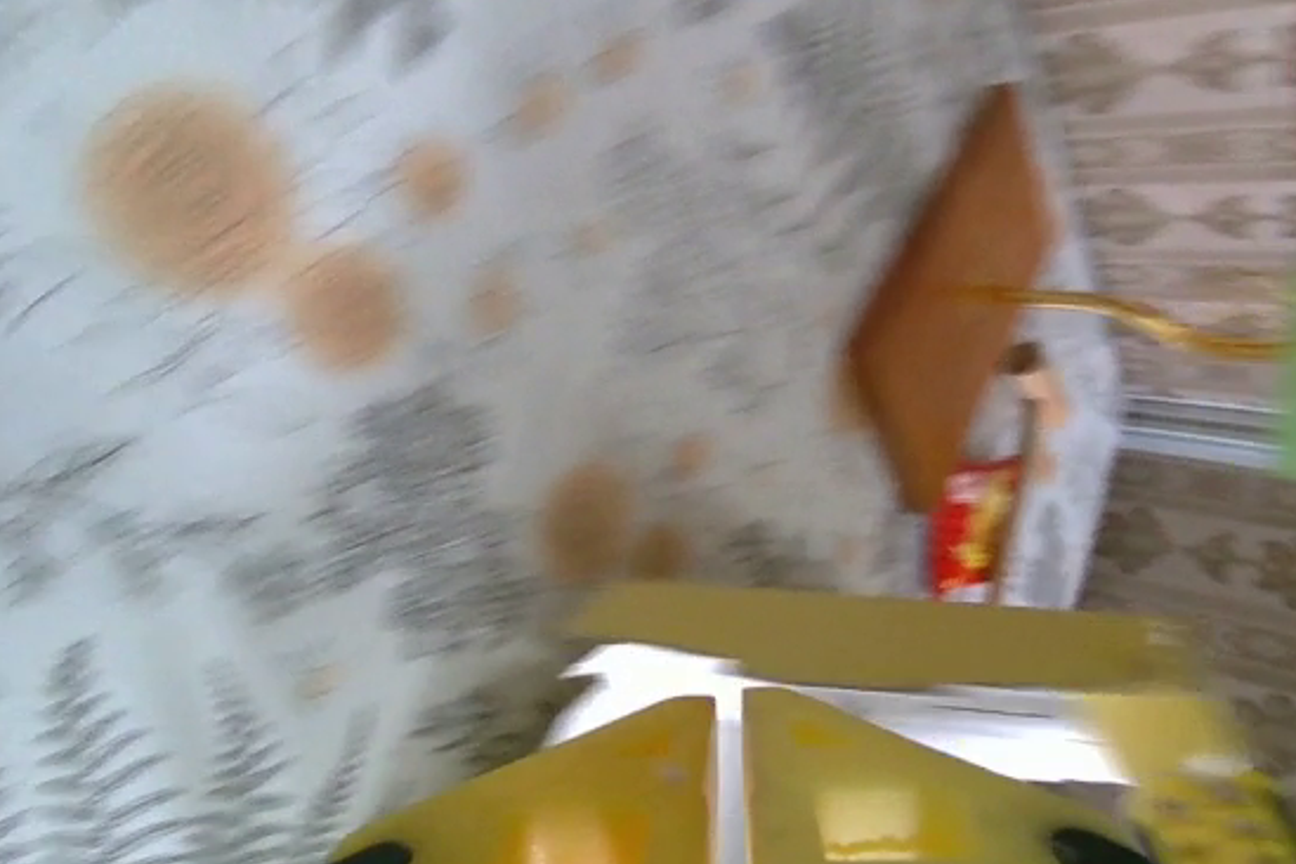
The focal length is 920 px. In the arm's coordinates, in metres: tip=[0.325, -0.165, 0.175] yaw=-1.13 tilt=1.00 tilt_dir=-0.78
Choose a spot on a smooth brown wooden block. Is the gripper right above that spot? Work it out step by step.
Smooth brown wooden block: pixel (924, 350)
Spot straight below the gripper: (93, 515)
Gap right in the image ≈ 0.344 m
Gap up in the image ≈ 0.000 m
Image right, in the arm's axes = (cos(yaw), sin(yaw)) = (cos(-1.13), sin(-1.13)) = (0.427, -0.904)
Image up, in the arm's axes = (-sin(yaw), cos(yaw)) = (0.904, 0.427)
Move = gap right × image right + gap up × image up = 0.344 × (0.427, -0.904) + 0.000 × (0.904, 0.427) = (0.147, -0.311) m
New position = tip + move = (0.325, -0.165) + (0.147, -0.311) = (0.472, -0.476) m
Length of the move = √(0.147² + (-0.311)²) = 0.344 m
Lined up (within 0.02 m)? 0.344 ≥ 0.02, so no
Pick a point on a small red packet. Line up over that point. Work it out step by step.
Small red packet: pixel (971, 522)
Spot straight below the gripper: (93, 515)
Gap right in the image ≈ 0.411 m
Gap up in the image ≈ -0.102 m
Image right, in the arm's axes = (cos(yaw), sin(yaw)) = (cos(-1.13), sin(-1.13)) = (0.427, -0.904)
Image up, in the arm's axes = (-sin(yaw), cos(yaw)) = (0.904, 0.427)
Move = gap right × image right + gap up × image up = 0.411 × (0.427, -0.904) + (-0.102) × (0.904, 0.427) = (0.083, -0.415) m
New position = tip + move = (0.325, -0.165) + (0.083, -0.415) = (0.408, -0.580) m
Length of the move = √(0.083² + (-0.415)²) = 0.423 m
Already lined up (within 0.02 m)? 0.423 ≥ 0.02, so no
